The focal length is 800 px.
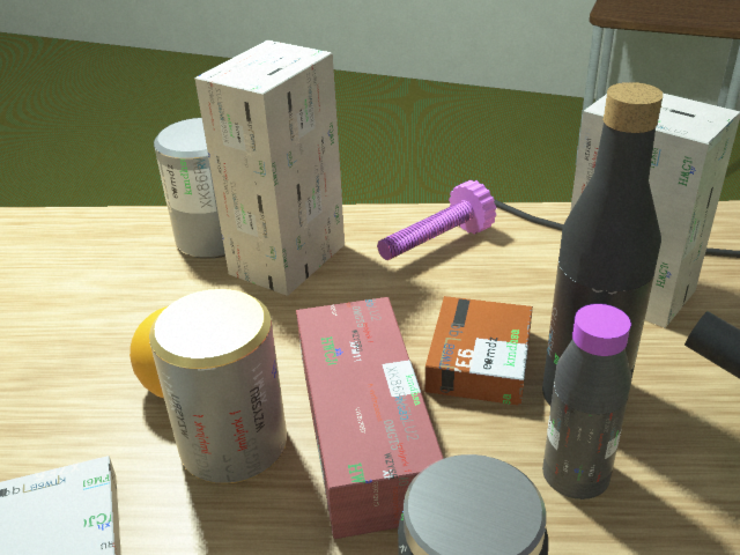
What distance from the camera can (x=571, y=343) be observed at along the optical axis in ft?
1.513

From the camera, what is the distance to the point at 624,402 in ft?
1.527

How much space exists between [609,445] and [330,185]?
33.3 centimetres

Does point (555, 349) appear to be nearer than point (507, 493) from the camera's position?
No

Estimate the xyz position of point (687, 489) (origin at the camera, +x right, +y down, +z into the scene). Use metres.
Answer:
(0.202, 0.135, 0.508)

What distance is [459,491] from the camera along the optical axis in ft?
1.158

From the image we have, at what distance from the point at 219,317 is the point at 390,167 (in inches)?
80.23

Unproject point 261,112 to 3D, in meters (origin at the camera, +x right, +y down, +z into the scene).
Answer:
(-0.080, -0.121, 0.589)

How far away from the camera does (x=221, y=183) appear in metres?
0.655

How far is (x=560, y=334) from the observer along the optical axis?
532 mm

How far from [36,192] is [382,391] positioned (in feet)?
7.217

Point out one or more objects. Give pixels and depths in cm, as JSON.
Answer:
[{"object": "box", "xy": [274, 162], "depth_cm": 61.4}, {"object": "bottle", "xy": [611, 227], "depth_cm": 47.1}, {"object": "bolt", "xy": [461, 213], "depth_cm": 73.2}, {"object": "can", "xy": [221, 384], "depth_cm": 47.0}]

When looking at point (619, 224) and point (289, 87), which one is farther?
point (289, 87)

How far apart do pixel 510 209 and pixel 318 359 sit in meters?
0.312

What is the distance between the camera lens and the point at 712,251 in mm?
710

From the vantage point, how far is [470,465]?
14.37 inches

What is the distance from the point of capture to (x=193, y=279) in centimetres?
71.3

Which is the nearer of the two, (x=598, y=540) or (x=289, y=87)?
(x=598, y=540)
